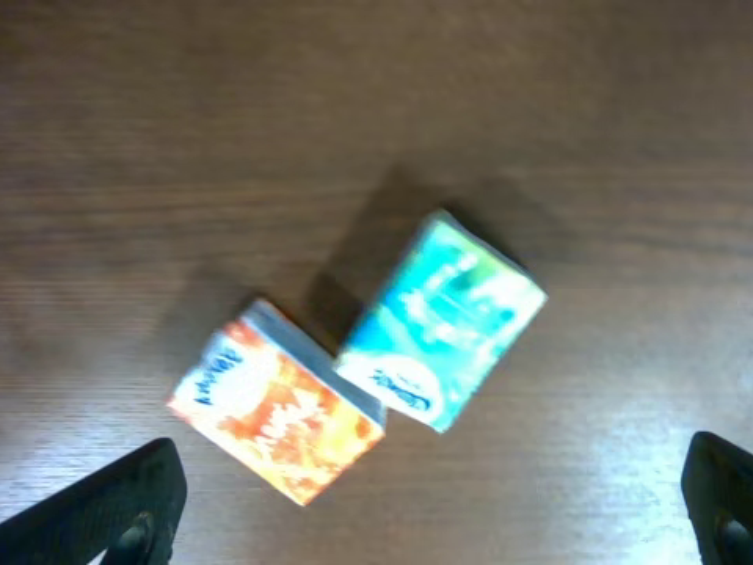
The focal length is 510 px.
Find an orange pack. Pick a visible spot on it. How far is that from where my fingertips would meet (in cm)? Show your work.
Where the fingertips would meet: at (432, 464), depth ≈ 9.5 cm
Orange pack: at (264, 397), depth ≈ 20.0 cm
Ahead = object depth − fingertip depth = 20.0 − 9.5 = 10.5 cm
Right of the fingertips ≈ -6.7 cm
Down from the fingertips ≈ 1.1 cm
Straight-line distance = √(ahead² + right² + down²) = √(10.5² + (-6.7)² + 1.1²) = 12.5 cm
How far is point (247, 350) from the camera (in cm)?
19.4
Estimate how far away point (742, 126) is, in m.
0.21
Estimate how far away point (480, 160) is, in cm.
20.6
